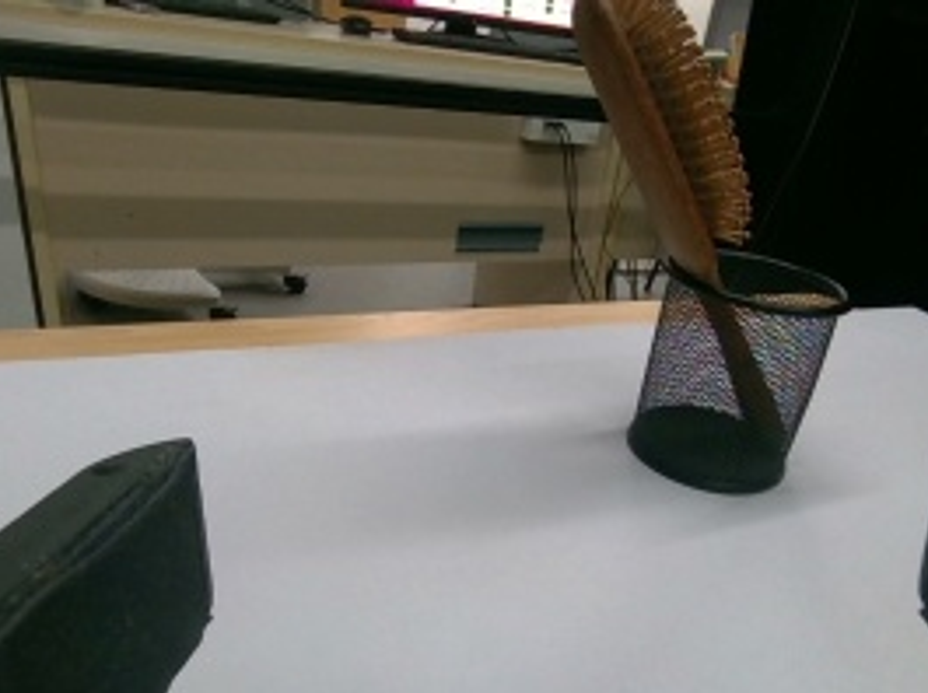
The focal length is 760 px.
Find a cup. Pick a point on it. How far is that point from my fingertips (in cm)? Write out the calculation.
Where the fingertips would meet: pixel (554, 463), depth ≈ 11.2 cm
Cup: pixel (744, 337), depth ≈ 33.3 cm
Ahead = object depth − fingertip depth = 33.3 − 11.2 = 22.1 cm
Right of the fingertips ≈ 10.5 cm
Down from the fingertips ≈ -4.2 cm
Distance = √(ahead² + right² + down²) = √(22.1² + 10.5² + (-4.2)²) = 24.8 cm
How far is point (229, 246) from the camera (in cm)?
144.0
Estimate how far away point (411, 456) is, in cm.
36.1
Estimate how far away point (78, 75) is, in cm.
94.1
